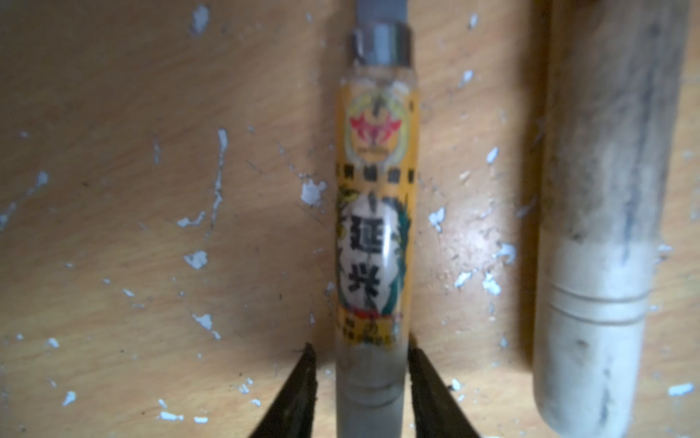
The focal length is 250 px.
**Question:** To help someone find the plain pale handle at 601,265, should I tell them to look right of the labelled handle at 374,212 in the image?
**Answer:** yes

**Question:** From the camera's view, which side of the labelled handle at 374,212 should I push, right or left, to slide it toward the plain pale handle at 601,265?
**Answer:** left

